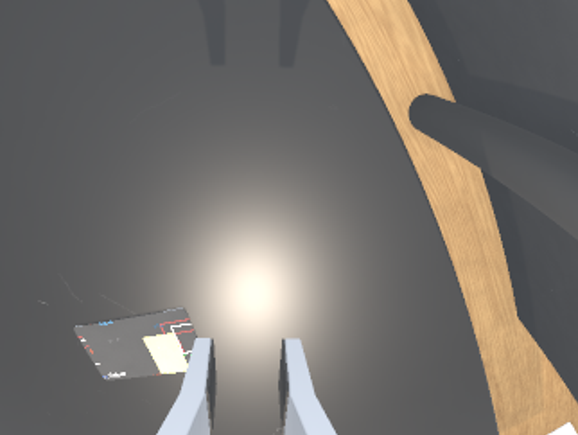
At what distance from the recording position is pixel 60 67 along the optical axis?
174 mm

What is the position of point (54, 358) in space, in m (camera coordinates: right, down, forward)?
(-0.176, 0.105, 0.252)

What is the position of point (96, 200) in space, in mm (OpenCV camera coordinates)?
(-107, -11, 206)

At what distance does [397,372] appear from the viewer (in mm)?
276

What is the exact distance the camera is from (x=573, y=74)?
398mm

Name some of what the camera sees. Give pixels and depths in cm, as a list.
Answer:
- card [140, 344]: 24.8 cm

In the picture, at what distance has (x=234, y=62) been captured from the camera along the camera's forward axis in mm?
184

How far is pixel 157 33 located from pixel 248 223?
0.112 m

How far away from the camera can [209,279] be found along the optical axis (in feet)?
0.760

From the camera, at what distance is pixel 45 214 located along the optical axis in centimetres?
20.6

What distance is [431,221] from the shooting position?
8.91 inches

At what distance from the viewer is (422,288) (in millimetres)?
245
